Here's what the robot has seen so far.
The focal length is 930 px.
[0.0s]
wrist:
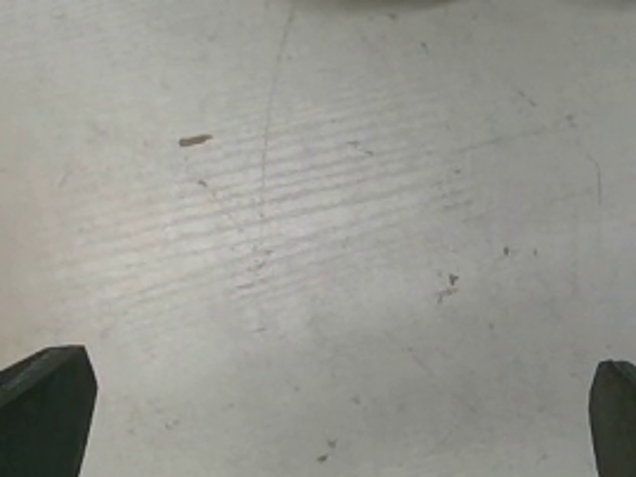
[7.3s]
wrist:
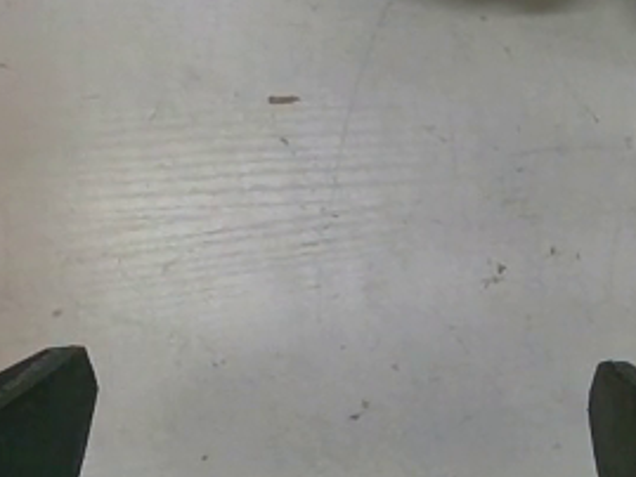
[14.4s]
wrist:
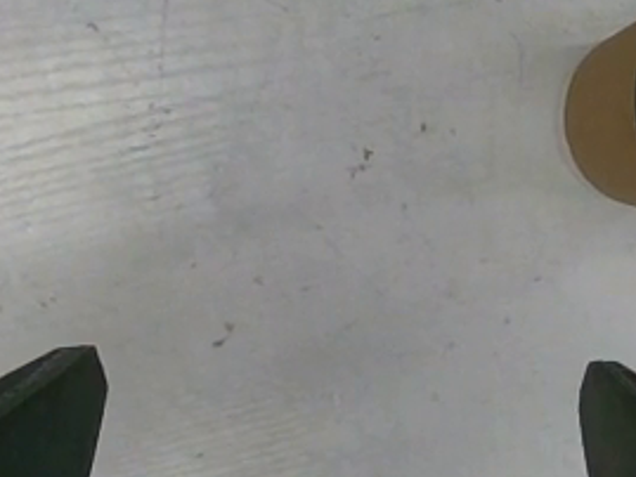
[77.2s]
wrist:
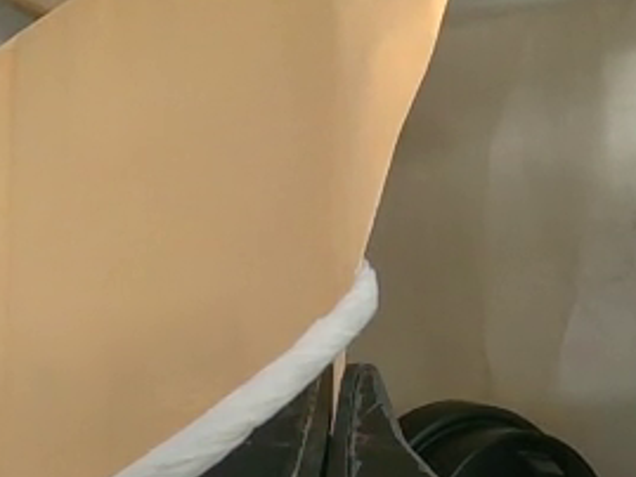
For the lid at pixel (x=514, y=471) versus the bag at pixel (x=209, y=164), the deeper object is the lid.
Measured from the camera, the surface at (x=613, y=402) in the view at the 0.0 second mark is 13.4 centimeters away.
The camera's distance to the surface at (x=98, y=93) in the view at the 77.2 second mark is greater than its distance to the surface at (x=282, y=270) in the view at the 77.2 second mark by 6.8 centimeters.
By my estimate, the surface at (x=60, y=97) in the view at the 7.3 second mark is 37.7 centimeters from the camera.
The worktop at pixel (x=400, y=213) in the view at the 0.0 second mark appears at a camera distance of 36.1 centimeters.
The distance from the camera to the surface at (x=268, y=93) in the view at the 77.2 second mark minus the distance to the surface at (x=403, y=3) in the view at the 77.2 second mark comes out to 3.2 centimeters.
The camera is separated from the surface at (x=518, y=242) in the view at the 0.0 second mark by 35.9 centimeters.
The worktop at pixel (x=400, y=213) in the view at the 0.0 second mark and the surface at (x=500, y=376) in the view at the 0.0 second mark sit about 7.4 centimeters from each other.
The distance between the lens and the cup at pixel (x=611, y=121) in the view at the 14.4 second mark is 30.9 centimeters.
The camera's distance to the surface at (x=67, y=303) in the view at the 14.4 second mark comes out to 31.9 centimeters.
